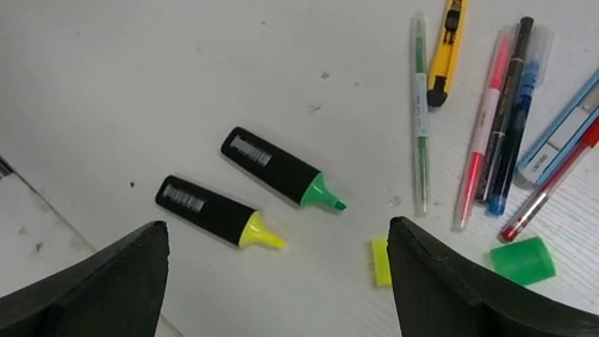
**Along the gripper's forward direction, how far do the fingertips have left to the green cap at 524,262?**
~0.063 m

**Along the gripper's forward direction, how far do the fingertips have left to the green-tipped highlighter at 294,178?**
~0.125 m

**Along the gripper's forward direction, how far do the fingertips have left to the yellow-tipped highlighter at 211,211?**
~0.110 m

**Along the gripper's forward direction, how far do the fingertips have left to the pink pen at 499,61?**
~0.194 m

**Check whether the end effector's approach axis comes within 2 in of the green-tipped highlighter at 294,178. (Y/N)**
N

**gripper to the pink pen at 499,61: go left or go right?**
right

